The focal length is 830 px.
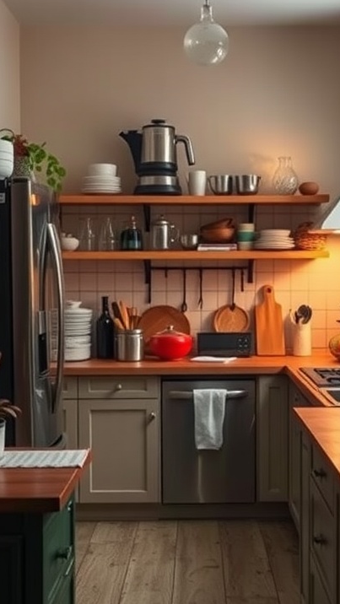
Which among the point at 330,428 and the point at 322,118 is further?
the point at 322,118

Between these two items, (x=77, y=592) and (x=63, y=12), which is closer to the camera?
(x=77, y=592)

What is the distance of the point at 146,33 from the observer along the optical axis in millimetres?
4902

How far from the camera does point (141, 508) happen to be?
176 inches

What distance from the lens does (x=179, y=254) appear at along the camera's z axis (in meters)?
4.64

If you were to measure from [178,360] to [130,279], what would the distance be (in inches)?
25.7

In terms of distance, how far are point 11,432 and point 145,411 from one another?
1164 millimetres

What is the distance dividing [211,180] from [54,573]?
300 cm

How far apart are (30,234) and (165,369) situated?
129 cm

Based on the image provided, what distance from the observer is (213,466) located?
439 centimetres

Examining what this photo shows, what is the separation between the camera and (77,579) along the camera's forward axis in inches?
145

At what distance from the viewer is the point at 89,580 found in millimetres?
3654

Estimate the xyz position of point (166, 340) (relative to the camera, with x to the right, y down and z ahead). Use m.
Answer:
(-0.02, 0.21, 4.57)

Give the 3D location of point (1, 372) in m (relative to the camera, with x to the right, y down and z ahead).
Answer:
(-0.67, 0.28, 3.32)

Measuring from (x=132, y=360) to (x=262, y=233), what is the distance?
3.41ft

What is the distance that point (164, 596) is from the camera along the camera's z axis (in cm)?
347

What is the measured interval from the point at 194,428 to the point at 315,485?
1.74 meters

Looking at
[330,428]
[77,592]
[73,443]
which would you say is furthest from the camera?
[73,443]

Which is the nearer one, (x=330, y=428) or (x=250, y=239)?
(x=330, y=428)

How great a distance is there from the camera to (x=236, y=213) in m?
4.94

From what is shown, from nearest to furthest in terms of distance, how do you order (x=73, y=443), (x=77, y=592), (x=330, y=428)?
(x=330, y=428), (x=77, y=592), (x=73, y=443)

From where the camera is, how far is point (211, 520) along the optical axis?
443cm

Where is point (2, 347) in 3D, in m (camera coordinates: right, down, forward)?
(-0.67, 0.18, 3.32)
